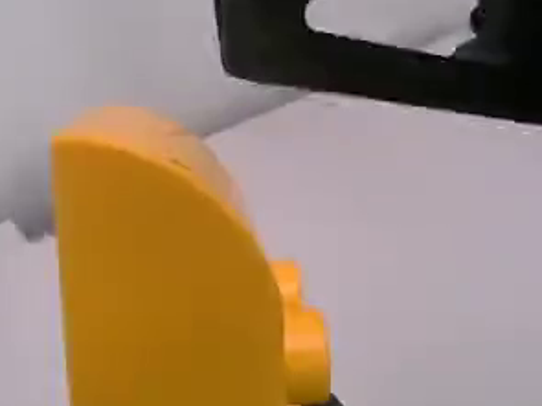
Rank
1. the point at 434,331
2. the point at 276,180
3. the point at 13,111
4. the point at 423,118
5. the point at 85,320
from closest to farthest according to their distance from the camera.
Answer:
the point at 85,320 < the point at 434,331 < the point at 13,111 < the point at 276,180 < the point at 423,118

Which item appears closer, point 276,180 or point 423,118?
point 276,180

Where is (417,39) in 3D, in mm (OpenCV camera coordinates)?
(135, -152, 673)

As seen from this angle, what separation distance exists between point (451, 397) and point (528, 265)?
0.378ft

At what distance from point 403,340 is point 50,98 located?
0.264m

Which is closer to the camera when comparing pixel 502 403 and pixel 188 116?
pixel 502 403

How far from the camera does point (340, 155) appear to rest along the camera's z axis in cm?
52.4

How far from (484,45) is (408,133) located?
1.351 feet

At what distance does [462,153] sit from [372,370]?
21.1 cm

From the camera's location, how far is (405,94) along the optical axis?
0.132 meters

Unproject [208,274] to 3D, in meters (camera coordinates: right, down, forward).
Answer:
(-0.005, 0.006, 0.061)

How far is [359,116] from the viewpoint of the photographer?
56.4cm

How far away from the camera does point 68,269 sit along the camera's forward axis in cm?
5.9

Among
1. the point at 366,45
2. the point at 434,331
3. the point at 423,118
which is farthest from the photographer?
the point at 423,118

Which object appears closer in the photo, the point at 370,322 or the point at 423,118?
the point at 370,322

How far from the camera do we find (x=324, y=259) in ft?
1.447

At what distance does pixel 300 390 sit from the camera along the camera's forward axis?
0.075 meters

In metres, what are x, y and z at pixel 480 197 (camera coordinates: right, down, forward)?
(0.139, -0.004, 0.493)

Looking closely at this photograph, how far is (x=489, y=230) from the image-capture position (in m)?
0.468

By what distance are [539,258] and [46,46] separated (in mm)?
329

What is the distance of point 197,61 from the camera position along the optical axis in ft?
1.703

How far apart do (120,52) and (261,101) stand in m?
0.143

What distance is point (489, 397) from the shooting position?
1.218 feet
